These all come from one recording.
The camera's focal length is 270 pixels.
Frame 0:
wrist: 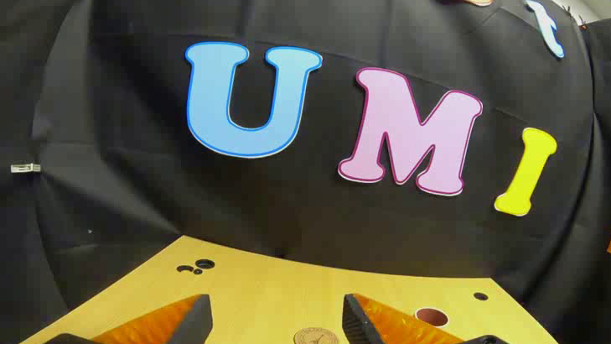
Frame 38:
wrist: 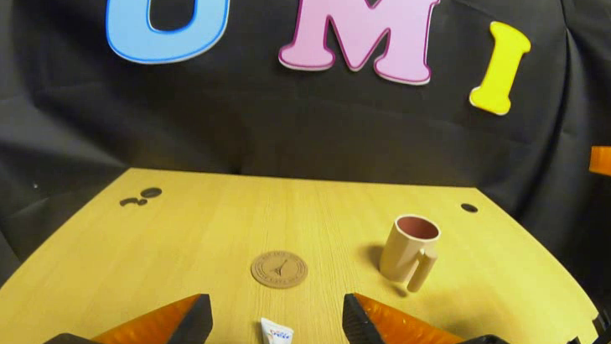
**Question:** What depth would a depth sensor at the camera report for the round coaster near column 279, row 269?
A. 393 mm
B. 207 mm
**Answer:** A

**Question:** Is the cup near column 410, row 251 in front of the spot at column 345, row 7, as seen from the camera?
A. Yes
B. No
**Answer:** A

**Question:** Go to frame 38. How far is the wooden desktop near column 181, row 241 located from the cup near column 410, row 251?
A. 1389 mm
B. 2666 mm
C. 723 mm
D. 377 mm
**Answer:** D

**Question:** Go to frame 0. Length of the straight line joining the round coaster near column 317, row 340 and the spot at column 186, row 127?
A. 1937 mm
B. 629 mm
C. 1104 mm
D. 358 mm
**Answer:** B

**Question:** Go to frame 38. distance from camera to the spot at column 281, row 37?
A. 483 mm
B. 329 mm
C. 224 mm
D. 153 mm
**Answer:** A

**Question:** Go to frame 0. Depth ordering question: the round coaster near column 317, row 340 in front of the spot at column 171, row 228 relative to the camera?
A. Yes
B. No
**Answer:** A

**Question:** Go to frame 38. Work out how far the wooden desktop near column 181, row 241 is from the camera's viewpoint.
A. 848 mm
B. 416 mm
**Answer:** B

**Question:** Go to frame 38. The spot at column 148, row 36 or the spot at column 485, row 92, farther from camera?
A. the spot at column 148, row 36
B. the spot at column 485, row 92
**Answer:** B

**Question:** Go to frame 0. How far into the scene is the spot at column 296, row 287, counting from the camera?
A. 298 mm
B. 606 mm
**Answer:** B

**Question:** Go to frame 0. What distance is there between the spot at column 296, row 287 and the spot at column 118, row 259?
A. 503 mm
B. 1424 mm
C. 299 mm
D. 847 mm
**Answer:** A

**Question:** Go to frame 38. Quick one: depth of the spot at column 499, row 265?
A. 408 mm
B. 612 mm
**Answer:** A

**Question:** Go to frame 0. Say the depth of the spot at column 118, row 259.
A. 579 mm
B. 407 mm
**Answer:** A

